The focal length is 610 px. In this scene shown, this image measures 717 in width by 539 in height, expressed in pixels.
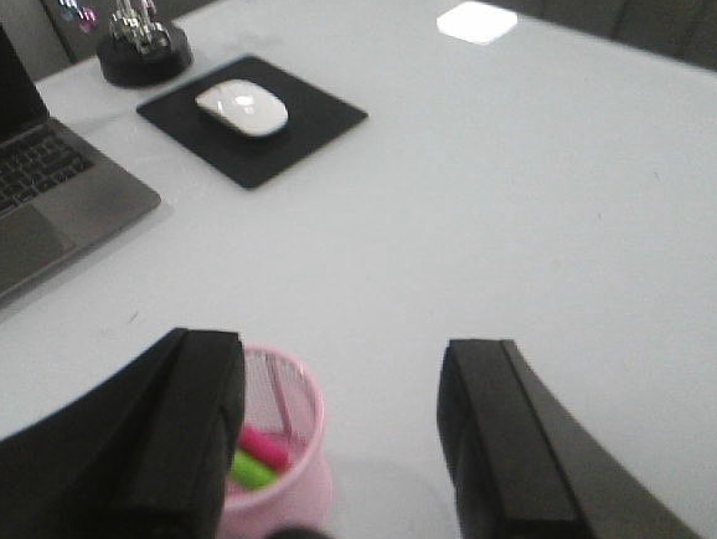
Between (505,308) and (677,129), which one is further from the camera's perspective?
(677,129)

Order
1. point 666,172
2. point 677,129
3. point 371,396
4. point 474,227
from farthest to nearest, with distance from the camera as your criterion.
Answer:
point 677,129 > point 666,172 > point 474,227 > point 371,396

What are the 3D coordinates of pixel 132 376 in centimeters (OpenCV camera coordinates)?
(-3.5, 1.7, 9.6)

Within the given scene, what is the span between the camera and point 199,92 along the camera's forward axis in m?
0.68

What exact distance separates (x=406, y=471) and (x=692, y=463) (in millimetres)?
171

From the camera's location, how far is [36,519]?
0.211ft

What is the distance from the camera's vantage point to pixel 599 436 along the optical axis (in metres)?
0.39

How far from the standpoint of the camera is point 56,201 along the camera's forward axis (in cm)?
55.0

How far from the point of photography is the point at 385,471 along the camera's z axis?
384mm

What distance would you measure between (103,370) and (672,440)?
382 millimetres

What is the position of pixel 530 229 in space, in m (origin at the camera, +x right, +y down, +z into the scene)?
(0.144, -0.034, 0.514)

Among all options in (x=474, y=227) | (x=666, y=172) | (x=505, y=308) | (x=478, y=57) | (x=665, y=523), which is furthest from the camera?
(x=478, y=57)

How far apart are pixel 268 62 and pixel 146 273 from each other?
1.108ft

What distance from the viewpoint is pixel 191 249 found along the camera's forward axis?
0.52 meters

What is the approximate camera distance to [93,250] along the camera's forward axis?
1.704 feet

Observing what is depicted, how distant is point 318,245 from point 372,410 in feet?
0.52

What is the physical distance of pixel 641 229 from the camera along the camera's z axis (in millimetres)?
508

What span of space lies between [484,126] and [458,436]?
549mm

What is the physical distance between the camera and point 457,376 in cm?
10.5

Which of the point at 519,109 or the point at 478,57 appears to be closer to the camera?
the point at 519,109

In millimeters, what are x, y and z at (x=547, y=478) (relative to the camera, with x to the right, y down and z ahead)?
(25, 27, 82)

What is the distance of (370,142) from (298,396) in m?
0.34
